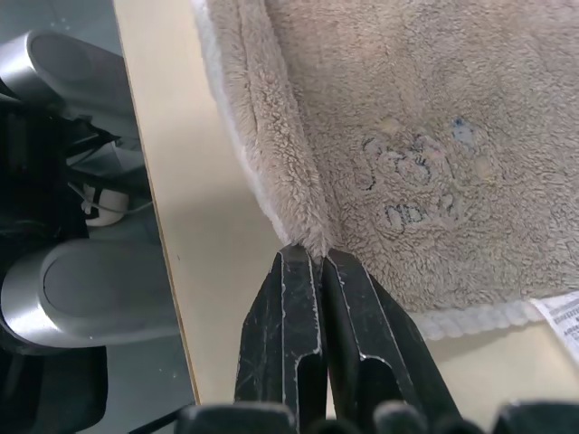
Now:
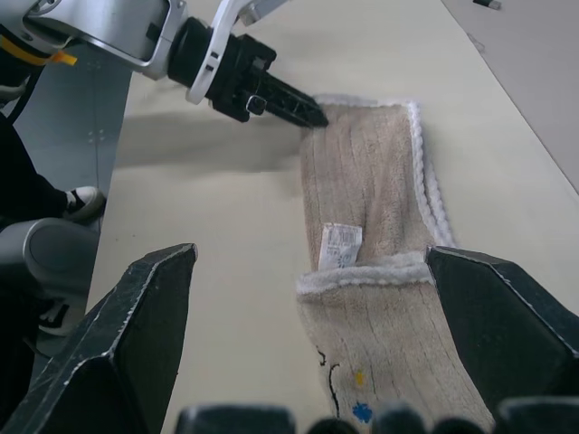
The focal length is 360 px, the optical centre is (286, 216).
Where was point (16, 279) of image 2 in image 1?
[29, 95]
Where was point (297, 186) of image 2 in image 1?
out of view
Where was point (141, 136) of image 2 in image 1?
out of view
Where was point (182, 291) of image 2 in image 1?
on the gripper
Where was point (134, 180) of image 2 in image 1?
out of view
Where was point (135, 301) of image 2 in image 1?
on the gripper
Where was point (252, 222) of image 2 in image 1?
out of view
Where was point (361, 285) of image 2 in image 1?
out of view
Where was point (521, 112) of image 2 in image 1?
out of view
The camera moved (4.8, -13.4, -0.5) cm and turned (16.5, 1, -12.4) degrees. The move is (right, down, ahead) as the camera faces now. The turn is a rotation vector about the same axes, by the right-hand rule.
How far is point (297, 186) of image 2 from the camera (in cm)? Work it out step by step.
Match in image 1: out of view, so can't triangulate
Estimated depth: about 28.7 cm
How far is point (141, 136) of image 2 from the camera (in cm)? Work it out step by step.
Match in image 1: out of view, so can't triangulate
Estimated depth: about 32.1 cm
